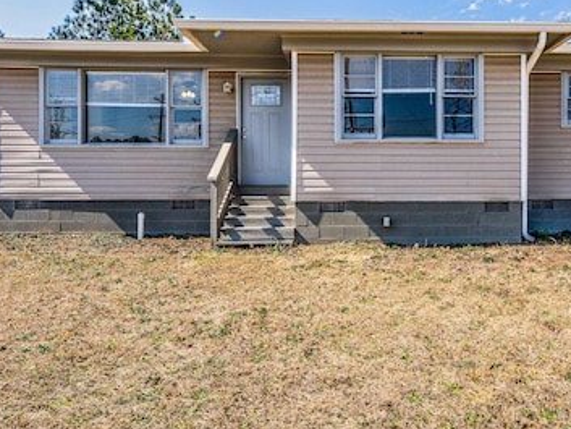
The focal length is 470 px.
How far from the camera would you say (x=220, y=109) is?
9.04 metres

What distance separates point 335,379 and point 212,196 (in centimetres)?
448

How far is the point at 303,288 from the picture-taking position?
537 cm

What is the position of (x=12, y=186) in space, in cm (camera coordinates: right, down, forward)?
(-466, -49, 933)

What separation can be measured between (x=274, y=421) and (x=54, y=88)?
27.2ft

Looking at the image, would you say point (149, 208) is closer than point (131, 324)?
No

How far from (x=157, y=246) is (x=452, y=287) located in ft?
16.0

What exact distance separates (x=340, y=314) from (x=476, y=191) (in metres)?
3.84

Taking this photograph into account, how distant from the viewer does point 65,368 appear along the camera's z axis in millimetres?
3791

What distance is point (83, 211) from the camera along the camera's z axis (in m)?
9.15

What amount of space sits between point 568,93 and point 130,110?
8123 mm

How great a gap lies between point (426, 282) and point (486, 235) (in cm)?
239

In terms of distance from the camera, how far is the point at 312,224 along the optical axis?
744 centimetres

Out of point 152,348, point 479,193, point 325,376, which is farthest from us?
point 479,193

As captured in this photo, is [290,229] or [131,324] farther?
[290,229]

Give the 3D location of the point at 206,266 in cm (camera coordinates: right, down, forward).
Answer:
(-100, 69, 660)

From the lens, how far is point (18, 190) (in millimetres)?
9317

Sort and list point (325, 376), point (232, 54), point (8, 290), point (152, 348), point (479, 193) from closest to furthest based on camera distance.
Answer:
point (325, 376), point (152, 348), point (8, 290), point (479, 193), point (232, 54)

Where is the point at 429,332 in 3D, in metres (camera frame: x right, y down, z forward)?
(1.27, 1.04, 3.94)

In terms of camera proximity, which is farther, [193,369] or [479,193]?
[479,193]

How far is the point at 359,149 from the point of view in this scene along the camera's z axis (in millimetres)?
7300

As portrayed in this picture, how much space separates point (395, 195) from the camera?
728 cm

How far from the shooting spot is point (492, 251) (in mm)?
6520
